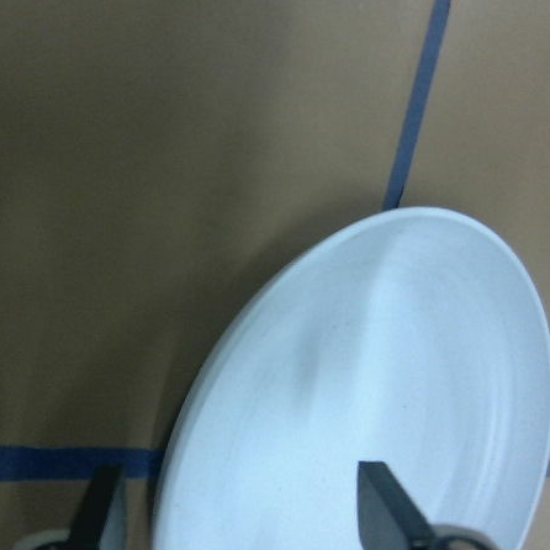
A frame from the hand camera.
> What would it take, sideways and vertically, for the arm to point at the plate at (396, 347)?
Right by 6.8cm, up by 2.4cm
> How far does the hand need to go straight ahead to be even with the plate?
~7.4cm
